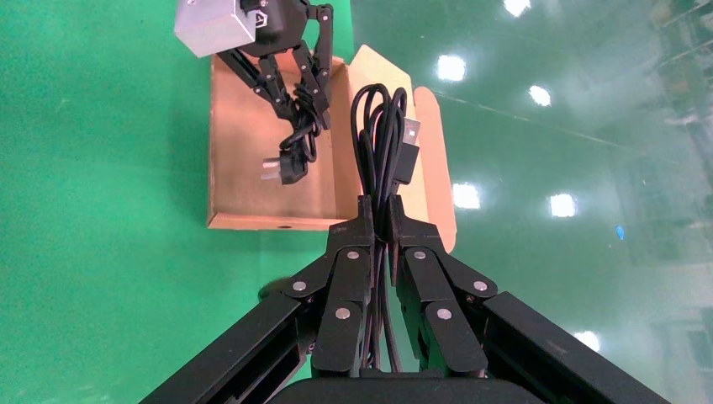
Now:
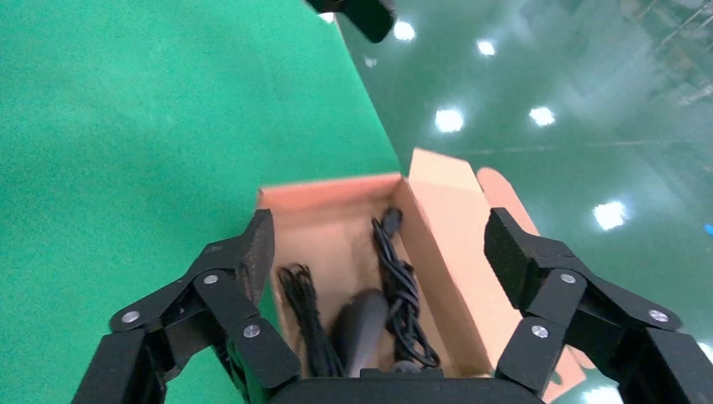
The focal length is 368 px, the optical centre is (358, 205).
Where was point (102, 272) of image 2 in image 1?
[75, 57]
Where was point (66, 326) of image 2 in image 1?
[38, 87]
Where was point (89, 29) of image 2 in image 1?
out of view
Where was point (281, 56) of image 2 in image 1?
out of view
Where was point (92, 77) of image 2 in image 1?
out of view
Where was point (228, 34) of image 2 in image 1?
out of view
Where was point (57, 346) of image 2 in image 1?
[29, 99]
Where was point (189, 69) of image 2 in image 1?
out of view
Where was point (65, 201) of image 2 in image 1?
out of view
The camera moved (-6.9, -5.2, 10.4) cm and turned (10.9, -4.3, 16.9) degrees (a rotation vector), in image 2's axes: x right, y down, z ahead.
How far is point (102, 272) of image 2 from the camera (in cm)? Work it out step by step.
In image 1: (75, 57)
Lens distortion: small
Without the rotation = (75, 57) rotated by (-10.9, 4.3, -16.9) degrees = (107, 213)
Parallax in y = 213 - 272 = -59 px
Pixels from centre = 213 - 205 = 8 px
Depth = (focal length * move down - pixels from centre * move ahead) / parallax = (368 * (-5.2) - 8 * 10.4) / (-59) = (-1913.6 - 83.2) / (-59) = -1996.8 / (-59) = 33.8 cm
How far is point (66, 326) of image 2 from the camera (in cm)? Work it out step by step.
In image 1: (38, 87)
Lens distortion: small
Without the rotation = (38, 87) rotated by (-10.9, 4.3, -16.9) degrees = (80, 250)
Parallax in y = 250 - 326 = -76 px
Pixels from centre = 250 - 205 = 45 px
Depth = (focal length * move down - pixels from centre * move ahead) / parallax = (368 * (-5.2) - 45 * 10.4) / (-76) = (-1913.6 - 468) / (-76) = -2381.6 / (-76) = 31.3 cm
